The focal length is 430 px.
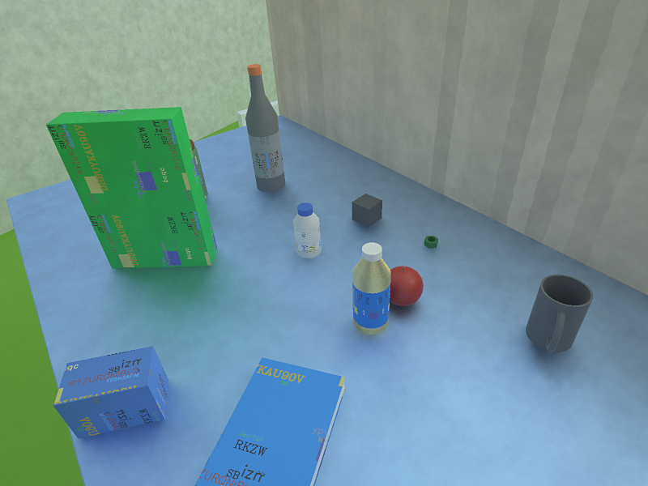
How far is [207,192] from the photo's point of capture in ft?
3.638

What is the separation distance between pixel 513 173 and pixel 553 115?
14.2cm

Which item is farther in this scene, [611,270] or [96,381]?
[611,270]

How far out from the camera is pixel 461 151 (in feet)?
3.128

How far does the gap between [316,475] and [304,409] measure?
0.081 metres

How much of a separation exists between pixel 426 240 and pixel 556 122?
1.028 feet

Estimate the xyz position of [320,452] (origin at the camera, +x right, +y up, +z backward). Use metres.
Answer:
(-0.005, -0.260, -0.533)

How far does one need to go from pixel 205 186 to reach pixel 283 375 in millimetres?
613

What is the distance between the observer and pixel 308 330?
2.383 feet

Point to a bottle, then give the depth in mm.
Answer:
(264, 136), 1016 mm

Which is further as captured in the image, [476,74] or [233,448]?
[476,74]

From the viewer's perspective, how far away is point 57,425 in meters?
1.488

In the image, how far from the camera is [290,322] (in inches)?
29.21

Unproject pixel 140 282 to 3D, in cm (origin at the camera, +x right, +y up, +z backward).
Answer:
(-36.2, -7.8, -84.9)

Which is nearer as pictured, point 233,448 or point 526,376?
point 233,448

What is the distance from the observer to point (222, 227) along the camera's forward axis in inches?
38.95

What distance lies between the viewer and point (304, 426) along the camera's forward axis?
0.561 metres

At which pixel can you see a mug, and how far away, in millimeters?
(558, 313), 617 millimeters

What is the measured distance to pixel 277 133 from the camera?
3.398 ft
